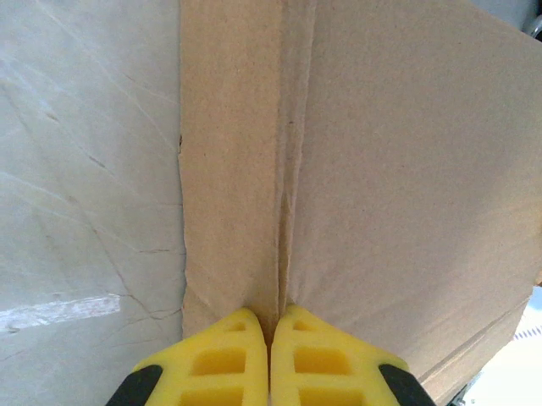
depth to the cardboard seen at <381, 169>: 15.8 centimeters
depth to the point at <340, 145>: 13.6 centimeters
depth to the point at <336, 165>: 13.9 centimeters
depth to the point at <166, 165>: 10.7 centimeters
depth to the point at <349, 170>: 14.5 centimeters
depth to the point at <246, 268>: 9.7 centimeters
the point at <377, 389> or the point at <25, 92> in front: the point at <377, 389>
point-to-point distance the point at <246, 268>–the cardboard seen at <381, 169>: 9.3 centimeters
